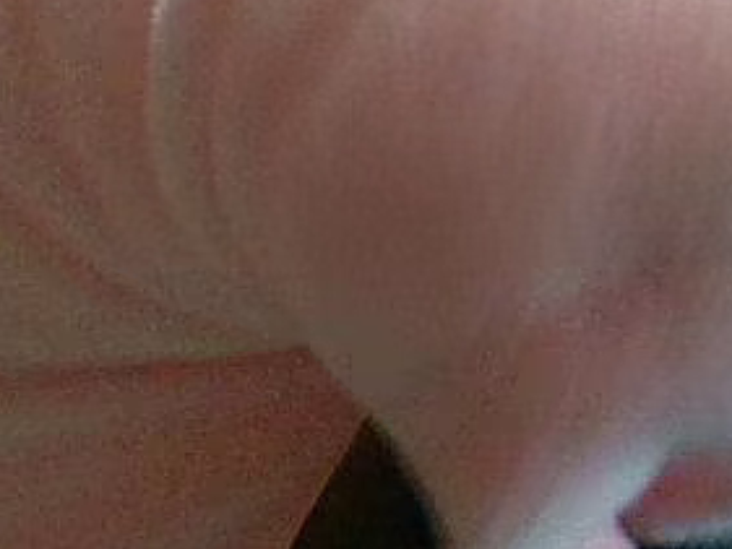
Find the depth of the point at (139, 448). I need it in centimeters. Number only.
10.6
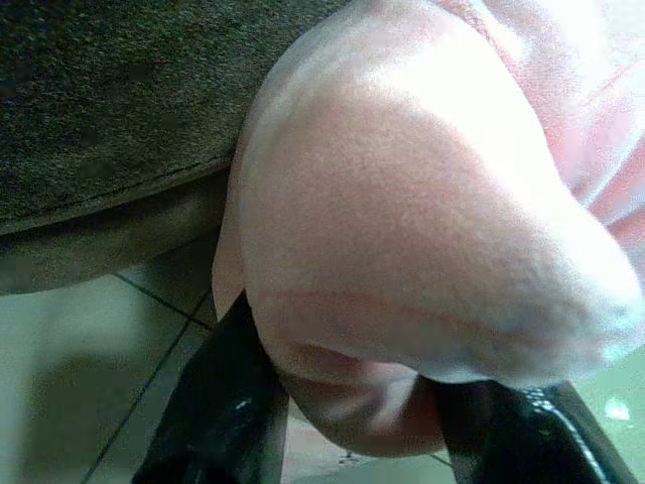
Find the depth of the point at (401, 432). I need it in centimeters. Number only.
8.2
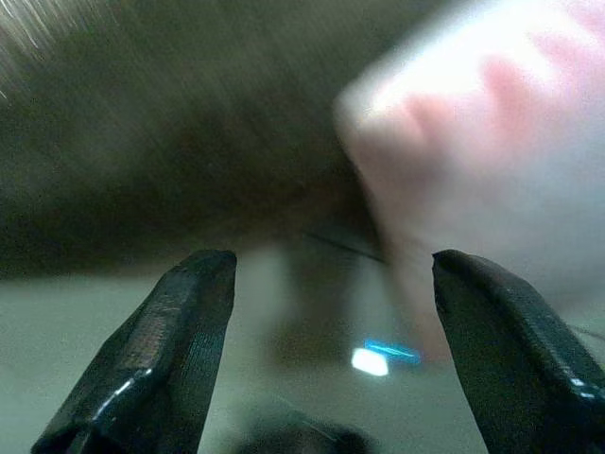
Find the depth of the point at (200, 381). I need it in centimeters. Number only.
7.8
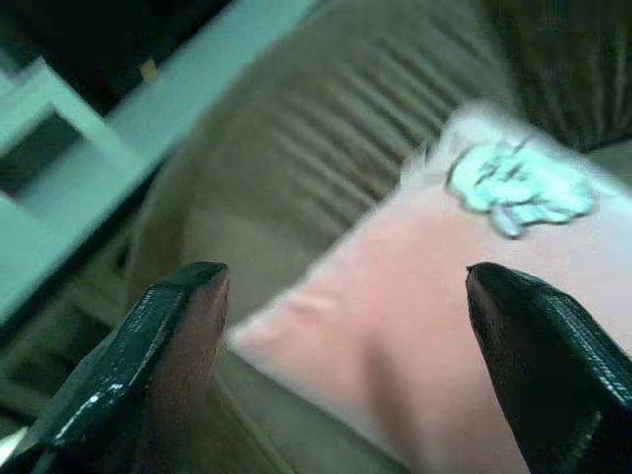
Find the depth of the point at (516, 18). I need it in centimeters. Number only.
51.4
